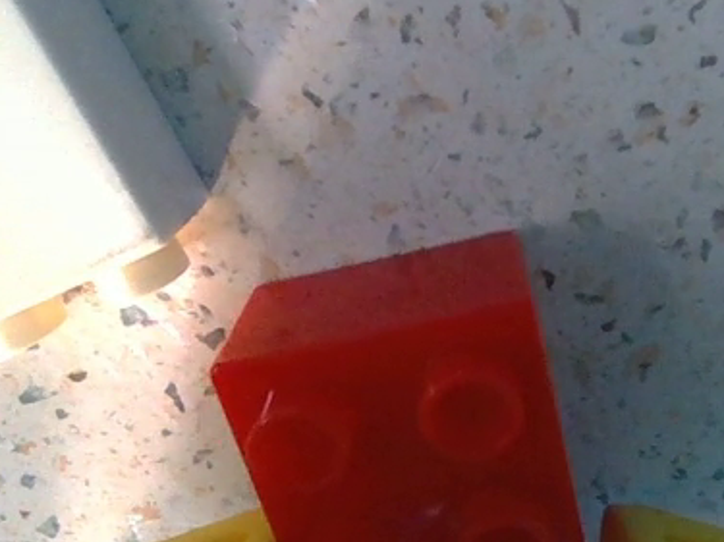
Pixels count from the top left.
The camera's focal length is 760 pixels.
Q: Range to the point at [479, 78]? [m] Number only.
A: 0.078
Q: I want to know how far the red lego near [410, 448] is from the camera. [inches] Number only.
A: 2.9
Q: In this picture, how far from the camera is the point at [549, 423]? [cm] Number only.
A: 7.2
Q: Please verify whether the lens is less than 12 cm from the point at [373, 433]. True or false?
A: true
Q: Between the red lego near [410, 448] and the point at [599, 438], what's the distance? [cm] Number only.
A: 3.3
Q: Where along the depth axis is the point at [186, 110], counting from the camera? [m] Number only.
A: 0.083
